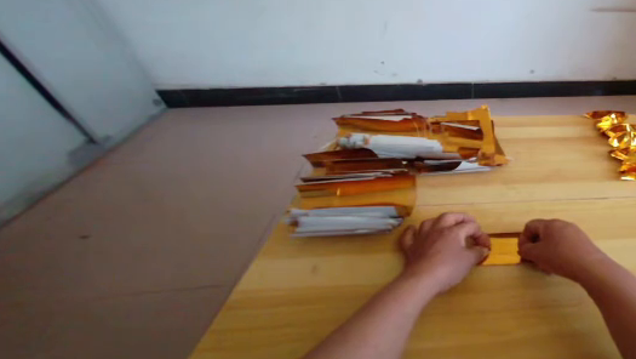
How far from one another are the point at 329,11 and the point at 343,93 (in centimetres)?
46.3

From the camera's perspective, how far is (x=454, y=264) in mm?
408

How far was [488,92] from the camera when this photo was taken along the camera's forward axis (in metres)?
1.732

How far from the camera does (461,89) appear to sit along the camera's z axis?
5.748 ft

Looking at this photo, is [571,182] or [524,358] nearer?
[524,358]

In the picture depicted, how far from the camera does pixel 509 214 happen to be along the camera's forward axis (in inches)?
19.80

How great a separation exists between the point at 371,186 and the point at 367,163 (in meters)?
0.045

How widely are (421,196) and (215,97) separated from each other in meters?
1.753

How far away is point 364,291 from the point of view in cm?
51.0

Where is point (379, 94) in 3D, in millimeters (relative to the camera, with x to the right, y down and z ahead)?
(222, -498, 1845)

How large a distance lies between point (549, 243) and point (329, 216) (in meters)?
0.257

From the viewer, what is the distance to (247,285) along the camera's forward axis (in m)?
0.554

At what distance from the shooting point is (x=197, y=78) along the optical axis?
1958 millimetres

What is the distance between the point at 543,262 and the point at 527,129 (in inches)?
14.92

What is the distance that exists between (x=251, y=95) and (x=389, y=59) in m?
0.670

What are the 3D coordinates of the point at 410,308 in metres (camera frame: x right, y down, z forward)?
(0.077, 0.150, 0.379)

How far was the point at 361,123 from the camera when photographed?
0.715 metres

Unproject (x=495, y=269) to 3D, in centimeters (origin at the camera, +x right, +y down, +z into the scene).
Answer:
(18.8, 14.7, 44.9)

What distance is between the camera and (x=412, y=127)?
676mm
